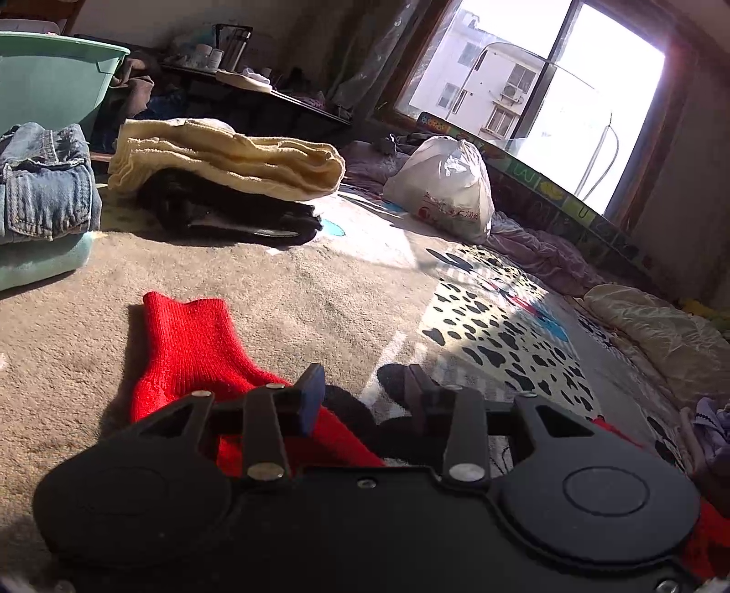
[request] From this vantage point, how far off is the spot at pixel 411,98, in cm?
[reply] 166.2 centimeters.
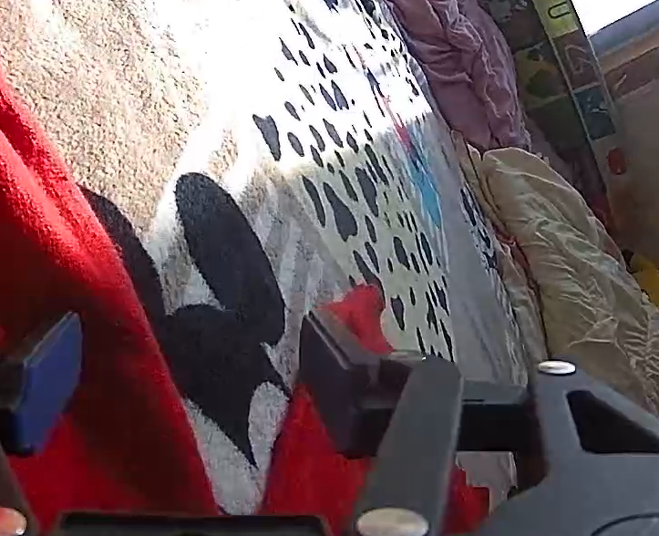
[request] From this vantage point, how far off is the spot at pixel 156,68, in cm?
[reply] 27.2 centimeters.
